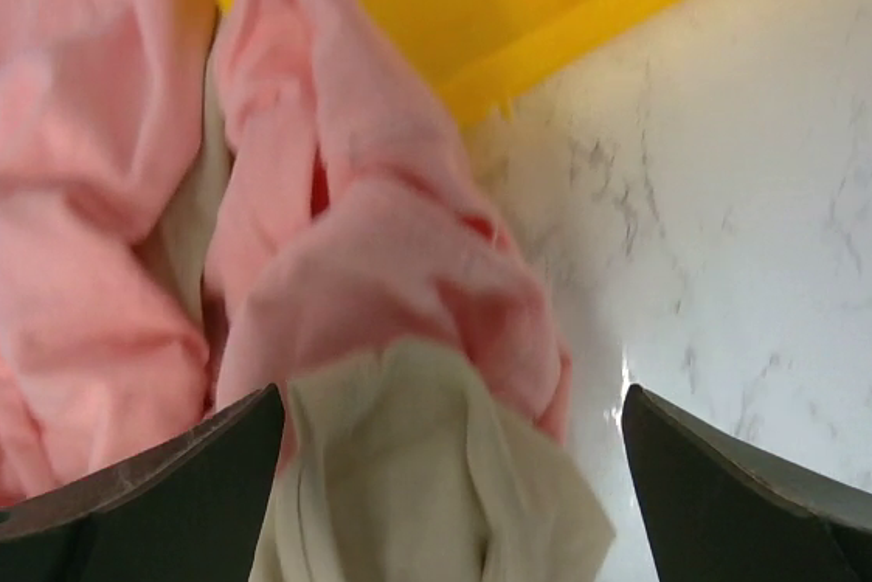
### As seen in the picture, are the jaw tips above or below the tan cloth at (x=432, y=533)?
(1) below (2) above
2

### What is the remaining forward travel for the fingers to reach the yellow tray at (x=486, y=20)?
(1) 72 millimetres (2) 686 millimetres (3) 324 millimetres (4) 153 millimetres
4

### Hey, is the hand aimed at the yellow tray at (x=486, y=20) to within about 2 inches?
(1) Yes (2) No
1

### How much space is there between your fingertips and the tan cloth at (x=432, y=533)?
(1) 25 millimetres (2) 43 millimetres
2

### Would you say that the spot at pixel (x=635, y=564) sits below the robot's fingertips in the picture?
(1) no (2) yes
2

